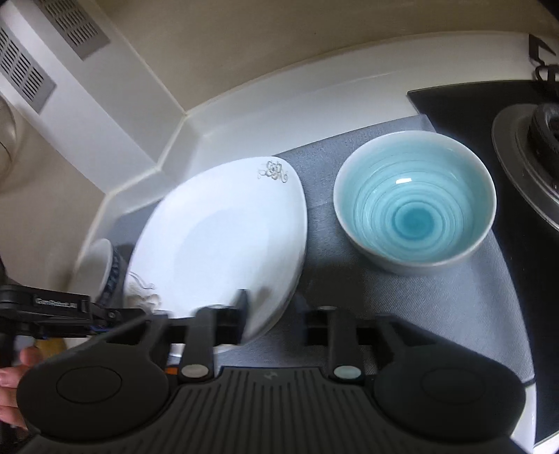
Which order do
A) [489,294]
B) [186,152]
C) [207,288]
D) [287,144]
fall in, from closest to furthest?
1. [489,294]
2. [207,288]
3. [287,144]
4. [186,152]

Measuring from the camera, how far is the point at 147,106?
0.328 metres

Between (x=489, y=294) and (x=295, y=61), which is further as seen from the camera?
(x=295, y=61)

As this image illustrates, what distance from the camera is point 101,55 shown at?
0.785 ft

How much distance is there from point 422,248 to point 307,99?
288mm

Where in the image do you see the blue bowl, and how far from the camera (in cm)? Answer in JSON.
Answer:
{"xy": [415, 202], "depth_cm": 19.0}

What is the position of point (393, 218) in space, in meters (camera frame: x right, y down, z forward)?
(0.097, -0.013, 0.194)

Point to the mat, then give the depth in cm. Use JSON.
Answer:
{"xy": [401, 297], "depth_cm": 16.5}

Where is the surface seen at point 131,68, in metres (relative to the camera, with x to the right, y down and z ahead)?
(-0.216, -0.254, 0.296)

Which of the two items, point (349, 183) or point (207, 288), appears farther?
point (207, 288)

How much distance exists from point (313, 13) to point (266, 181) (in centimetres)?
26.0

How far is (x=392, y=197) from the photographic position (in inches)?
7.69

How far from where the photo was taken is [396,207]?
195 mm

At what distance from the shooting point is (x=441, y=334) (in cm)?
13.8

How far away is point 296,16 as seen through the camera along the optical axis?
26.7 cm

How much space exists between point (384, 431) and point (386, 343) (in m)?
0.034

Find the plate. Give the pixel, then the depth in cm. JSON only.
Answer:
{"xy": [223, 240], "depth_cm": 26.4}

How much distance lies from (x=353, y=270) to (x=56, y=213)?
16.02 inches

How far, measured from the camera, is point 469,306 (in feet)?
0.448

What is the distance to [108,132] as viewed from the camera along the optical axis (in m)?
0.286
